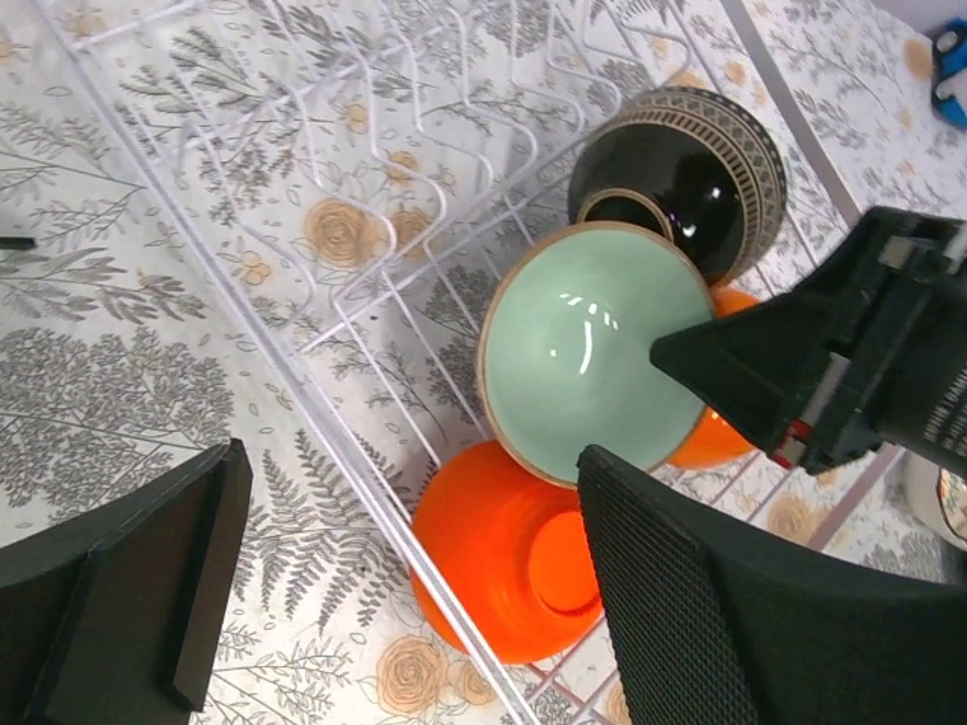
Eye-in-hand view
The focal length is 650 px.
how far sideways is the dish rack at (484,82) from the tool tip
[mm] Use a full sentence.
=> The arm's lateral step to align the jaws with the dish rack at (484,82) is 42mm right.
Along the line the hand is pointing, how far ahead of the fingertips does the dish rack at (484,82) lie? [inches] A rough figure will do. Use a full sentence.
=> In the pointing direction, the distance still to close between the jaws and the dish rack at (484,82) is 12in.
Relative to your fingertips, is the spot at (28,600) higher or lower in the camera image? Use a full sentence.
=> In the camera image, the spot at (28,600) appears lower than the fingertips.
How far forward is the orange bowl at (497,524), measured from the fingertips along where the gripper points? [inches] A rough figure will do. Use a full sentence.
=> Along where the gripper points, the separation between its tips and the orange bowl at (497,524) is 2in.
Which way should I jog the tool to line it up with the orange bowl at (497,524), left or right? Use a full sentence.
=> In the photo, the orange bowl at (497,524) is found to the right of the gripper.
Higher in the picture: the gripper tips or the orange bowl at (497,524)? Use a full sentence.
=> In the picture, the gripper tips appear higher than the orange bowl at (497,524).
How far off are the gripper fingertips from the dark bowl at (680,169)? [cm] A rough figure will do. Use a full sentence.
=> The gap from the gripper tips to the dark bowl at (680,169) is around 23cm.
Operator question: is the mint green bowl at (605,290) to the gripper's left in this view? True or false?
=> false
